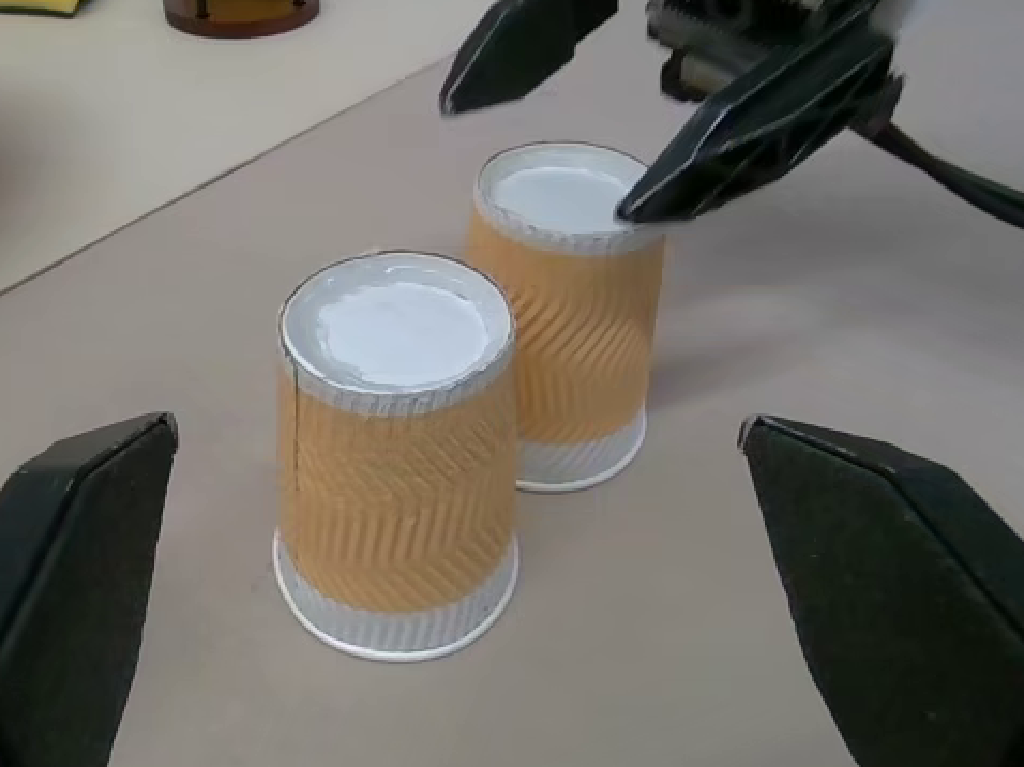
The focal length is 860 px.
[INFO] the cup at (395,543) width: 56 millimeters
[INFO] length estimate for the cup at (395,543): 104 millimeters
[INFO] camera-to-cup at (395,543) distance: 198 millimeters
